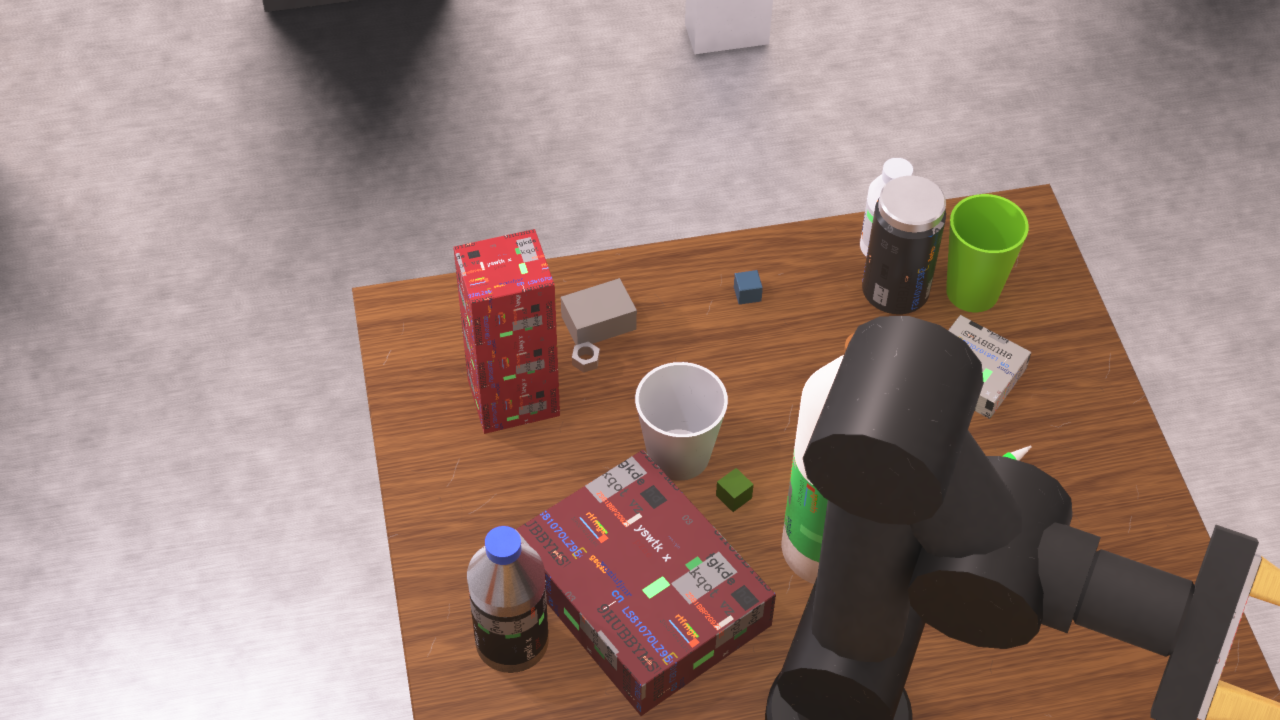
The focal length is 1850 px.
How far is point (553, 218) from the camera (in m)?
3.135
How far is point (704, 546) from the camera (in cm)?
166.9
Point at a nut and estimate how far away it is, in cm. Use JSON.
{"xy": [585, 350], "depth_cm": 186.6}
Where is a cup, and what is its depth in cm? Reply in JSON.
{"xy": [983, 231], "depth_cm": 189.5}
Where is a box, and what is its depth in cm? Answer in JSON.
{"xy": [646, 581], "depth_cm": 164.7}
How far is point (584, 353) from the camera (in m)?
1.870
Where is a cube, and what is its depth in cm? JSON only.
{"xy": [734, 490], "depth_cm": 174.6}
